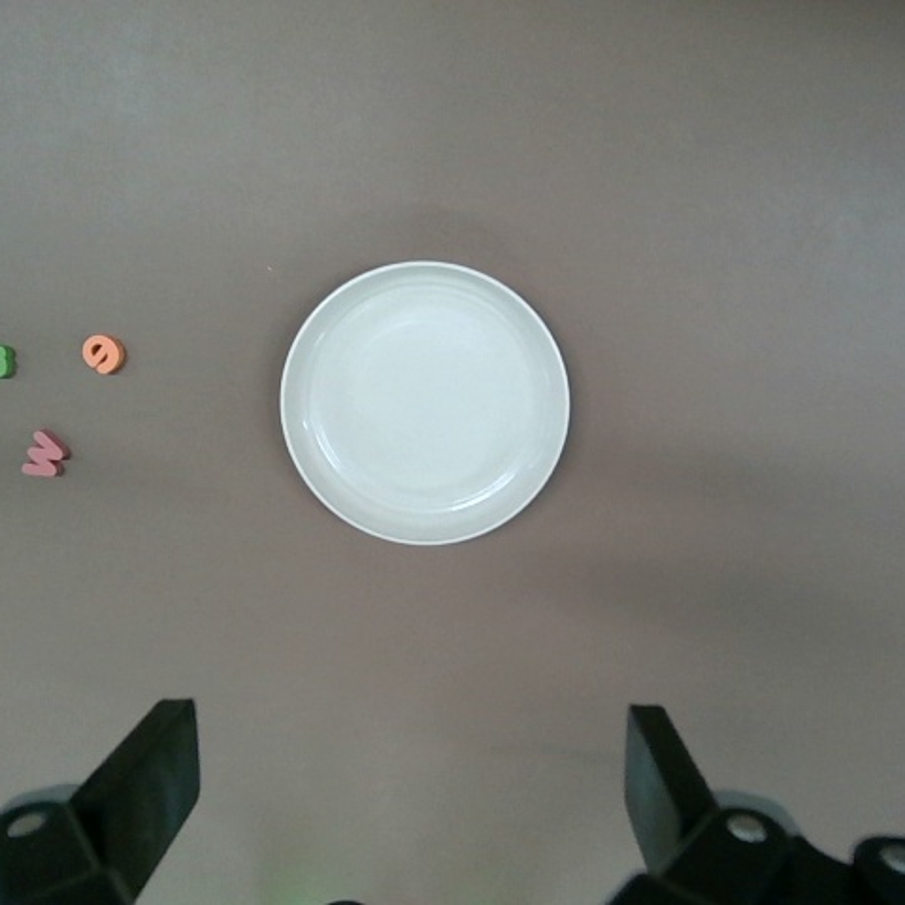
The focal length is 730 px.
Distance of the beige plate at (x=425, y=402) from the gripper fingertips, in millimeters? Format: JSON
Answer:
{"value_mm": 369}
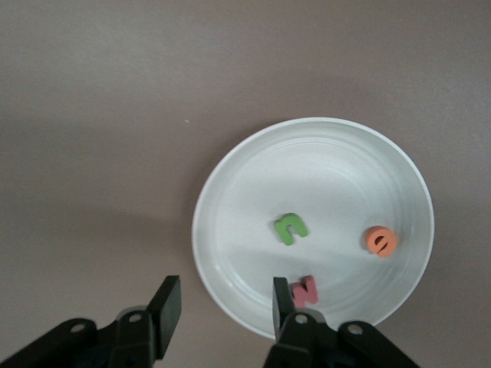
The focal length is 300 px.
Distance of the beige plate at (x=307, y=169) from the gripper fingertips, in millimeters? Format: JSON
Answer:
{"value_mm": 130}
